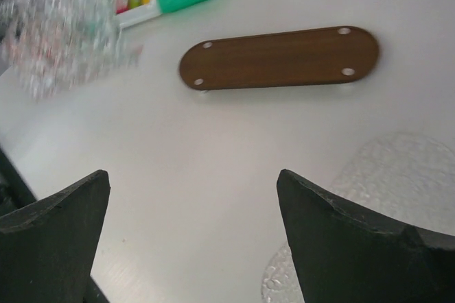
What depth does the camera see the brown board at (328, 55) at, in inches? 16.9 inches
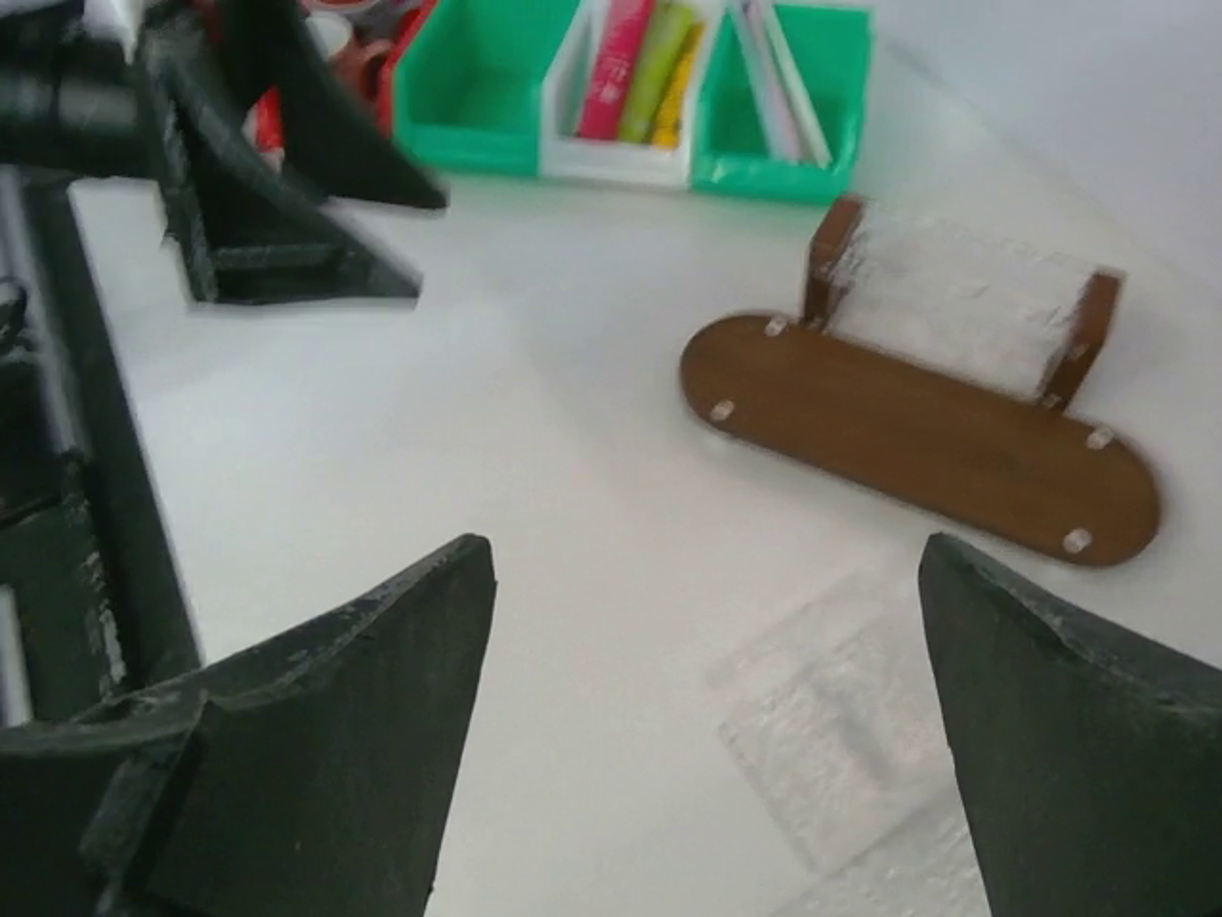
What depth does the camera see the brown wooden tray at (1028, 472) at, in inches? 19.2 inches
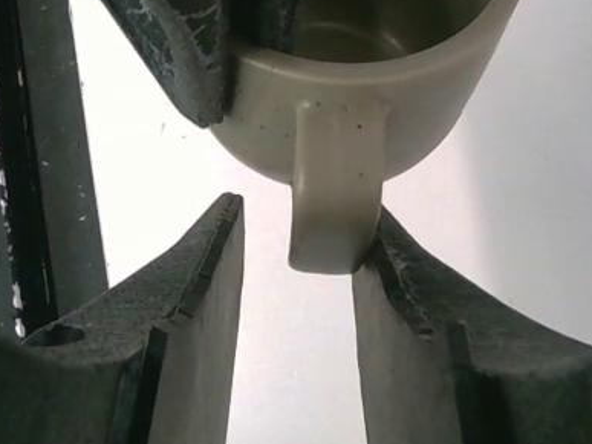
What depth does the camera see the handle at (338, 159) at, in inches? 4.1 inches
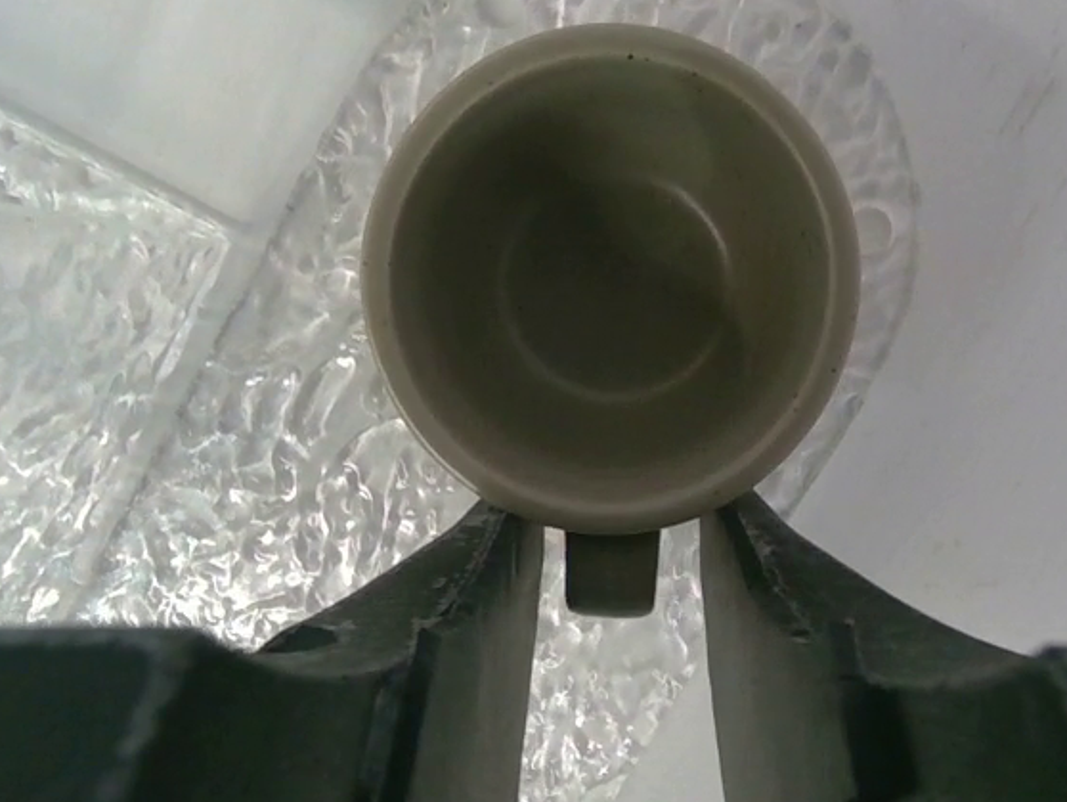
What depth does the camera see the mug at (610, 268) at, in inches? 5.7 inches
